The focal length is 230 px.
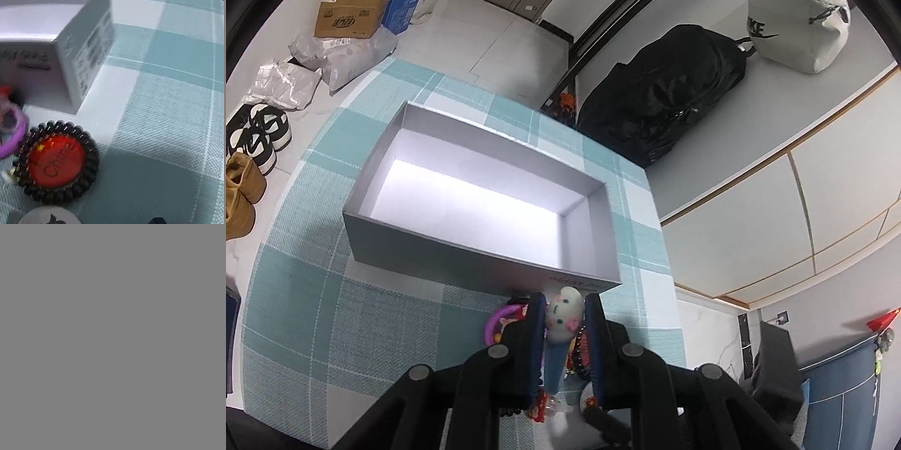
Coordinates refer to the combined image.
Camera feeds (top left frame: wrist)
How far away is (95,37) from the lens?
16.9 cm

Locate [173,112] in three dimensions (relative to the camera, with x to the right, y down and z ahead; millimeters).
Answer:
(43, -1, 163)

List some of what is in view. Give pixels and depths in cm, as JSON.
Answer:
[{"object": "red China badge", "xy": [56, 158], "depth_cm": 13.7}]

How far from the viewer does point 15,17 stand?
8.85 inches

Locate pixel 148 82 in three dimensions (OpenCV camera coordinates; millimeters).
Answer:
(29, -23, 182)

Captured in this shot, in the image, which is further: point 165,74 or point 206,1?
point 206,1

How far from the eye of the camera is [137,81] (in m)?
0.183

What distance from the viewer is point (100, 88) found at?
18.1 cm

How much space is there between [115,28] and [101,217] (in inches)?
7.36

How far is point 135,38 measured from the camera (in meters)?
0.222

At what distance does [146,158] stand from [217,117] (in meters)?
0.064

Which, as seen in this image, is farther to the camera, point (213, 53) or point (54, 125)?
point (213, 53)

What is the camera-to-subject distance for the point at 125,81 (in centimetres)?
18.4

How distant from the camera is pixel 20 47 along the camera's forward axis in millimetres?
125

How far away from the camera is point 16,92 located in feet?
0.536

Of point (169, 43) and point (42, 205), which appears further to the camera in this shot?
point (169, 43)

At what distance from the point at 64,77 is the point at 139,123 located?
5.8cm

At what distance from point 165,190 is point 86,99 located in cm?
8.7
